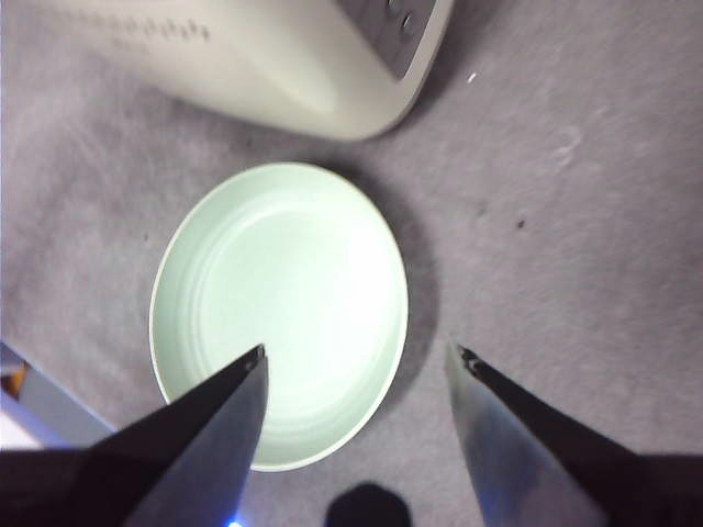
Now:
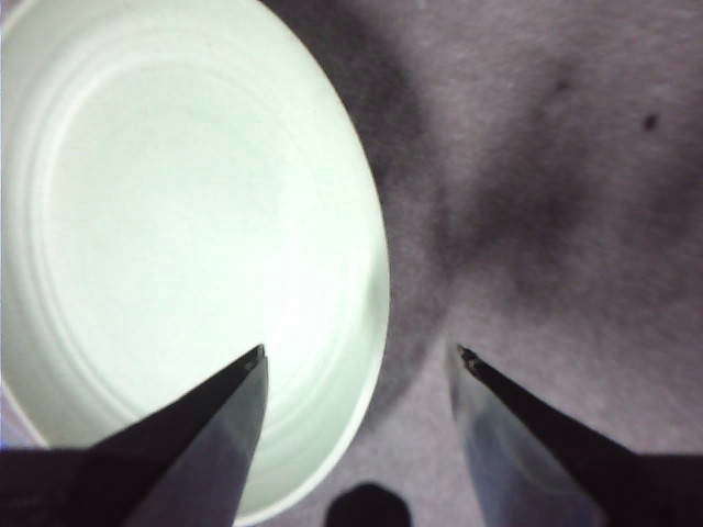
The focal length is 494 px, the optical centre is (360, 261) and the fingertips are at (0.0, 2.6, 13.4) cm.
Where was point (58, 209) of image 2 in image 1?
[211, 293]
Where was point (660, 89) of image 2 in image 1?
[523, 210]
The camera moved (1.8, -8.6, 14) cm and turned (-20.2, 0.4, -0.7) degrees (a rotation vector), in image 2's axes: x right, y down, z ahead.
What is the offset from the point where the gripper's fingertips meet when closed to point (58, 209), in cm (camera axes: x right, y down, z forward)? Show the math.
Same point in image 1: (211, 293)
Lens distortion: small
With the camera's turn undone = (211, 293) rotated by (20.2, -0.4, 0.7) degrees = (202, 113)
Disparity in x = 202 − 58 = 144 px
Pixels from centre = 202 − 360 = -158 px
Depth = (focal length × move right − pixels from centre × move ahead) ÷ disparity = (494 × 1.8 − (-158) × 14) ÷ 144 = (889.2 − (-2212)) ÷ 144 = 3101.2 ÷ 144 = 21.5 cm
Right of the camera = (x − centre x) × depth ÷ focal length = (58 − 360) × 21.5 ÷ 494 = -13.1 cm
Down from the camera = (y − centre y) × depth ÷ focal length = (209 − 261) × 21.5 ÷ 494 = -2.3 cm
From the fingertips = (right, down, depth) − fingertips = (-13.1, -2.3, 21.5) − (0.0, 2.6, 13.4) = (-13.1, -4.9, 8.1) cm
Is that point where the fingertips would close? no
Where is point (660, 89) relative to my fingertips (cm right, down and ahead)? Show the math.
Same point in image 1: (523, 210)
Lens distortion: small
With the camera's turn undone = (523, 210) rotated by (20.2, -0.4, 0.7) degrees = (538, 22)
Disparity in x = 538 − 660 = -122 px
Pixels from centre = 538 − 360 = 178 px
Depth = (focal length × move right − pixels from centre × move ahead) ÷ disparity = (494 × 1.8 − 178 × 14) ÷ (-122) = (889.2 − 2492) ÷ (-122) = -1602.8 ÷ (-122) = 13.1 cm
Right of the camera = (x − centre x) × depth ÷ focal length = (660 − 360) × 13.1 ÷ 494 = 8.0 cm
Down from the camera = (y − centre y) × depth ÷ focal length = (89 − 261) × 13.1 ÷ 494 = -4.6 cm
From the fingertips = (right, down, depth) − fingertips = (8.0, -4.6, 13.1) − (0.0, 2.6, 13.4) = (8.0, -7.2, -0.3) cm
Is that point where the fingertips would close? no
